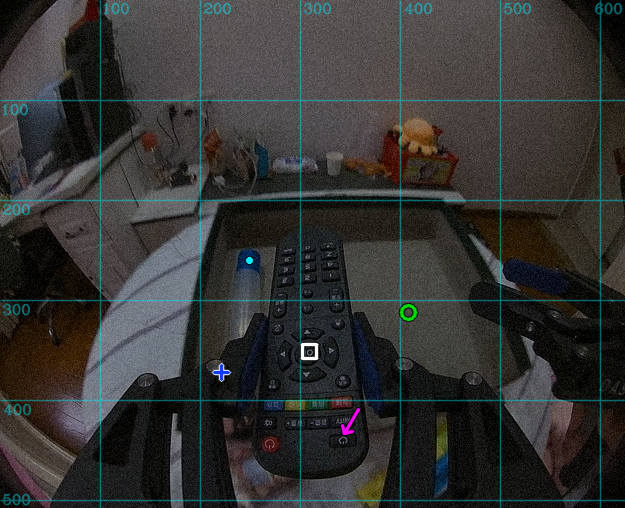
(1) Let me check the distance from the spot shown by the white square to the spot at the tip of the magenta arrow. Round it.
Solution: Estimated: 4 cm.
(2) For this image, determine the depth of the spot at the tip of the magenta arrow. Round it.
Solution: Estimated at 7 cm.
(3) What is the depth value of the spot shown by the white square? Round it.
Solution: Roughly 10 cm.
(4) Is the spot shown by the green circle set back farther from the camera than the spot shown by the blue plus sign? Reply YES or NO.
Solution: YES.
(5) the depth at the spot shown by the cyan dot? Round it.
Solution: Somewhere near 24 cm.
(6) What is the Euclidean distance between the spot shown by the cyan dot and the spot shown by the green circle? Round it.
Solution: Roughly 17 cm in a straight line.
